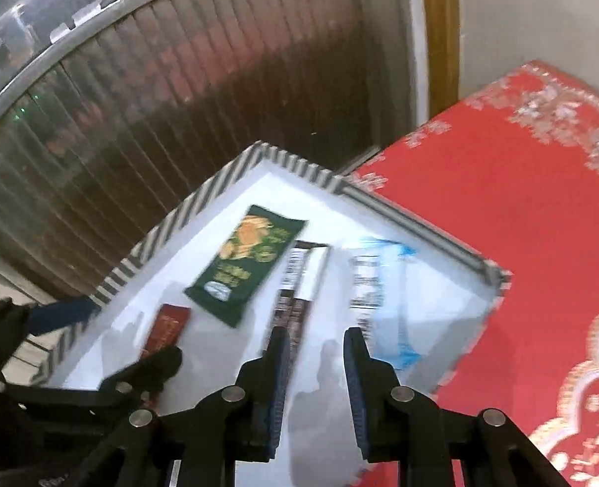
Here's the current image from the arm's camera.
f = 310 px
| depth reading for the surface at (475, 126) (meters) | 0.260 |
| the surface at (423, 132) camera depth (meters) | 0.268 |
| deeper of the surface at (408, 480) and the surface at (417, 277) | surface at (417, 277) |
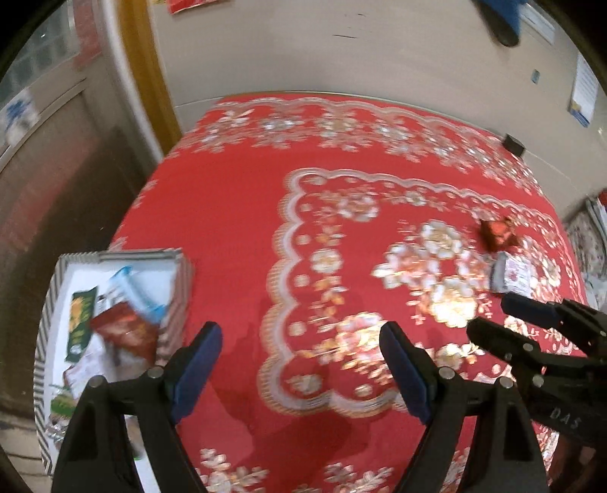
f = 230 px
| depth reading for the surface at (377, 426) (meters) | 0.146 |
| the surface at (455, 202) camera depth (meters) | 0.266 |
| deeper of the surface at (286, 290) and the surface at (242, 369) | surface at (286, 290) |
